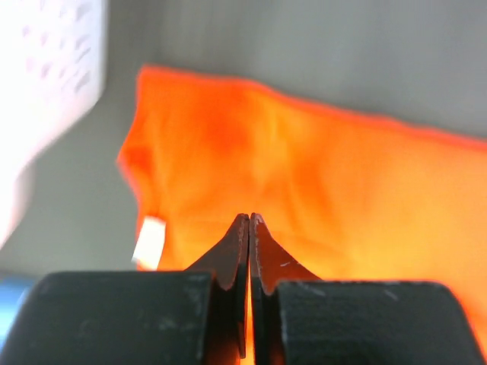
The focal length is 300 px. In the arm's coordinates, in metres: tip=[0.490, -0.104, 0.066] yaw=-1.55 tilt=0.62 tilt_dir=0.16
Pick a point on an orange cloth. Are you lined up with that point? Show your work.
Orange cloth: pixel (367, 197)
Going straight down, the gripper lands at: (254, 201)
Gap right in the picture ≈ 0.066 m
Gap up in the picture ≈ 0.004 m
Picture right, in the arm's axes = (cos(yaw), sin(yaw)) = (cos(-1.55), sin(-1.55)) = (0.021, -1.000)
Picture up, in the arm's axes = (-sin(yaw), cos(yaw)) = (1.000, 0.021)
Move = gap right × picture right + gap up × picture up = 0.066 × (0.021, -1.000) + 0.004 × (1.000, 0.021) = (0.005, -0.066) m
Goal = tip + move = (0.490, -0.104) + (0.005, -0.066) = (0.495, -0.170) m
Length of the move = √(0.005² + (-0.066)²) = 0.066 m
Lined up (within 0.02 m)? 0.066 ≥ 0.02, so no
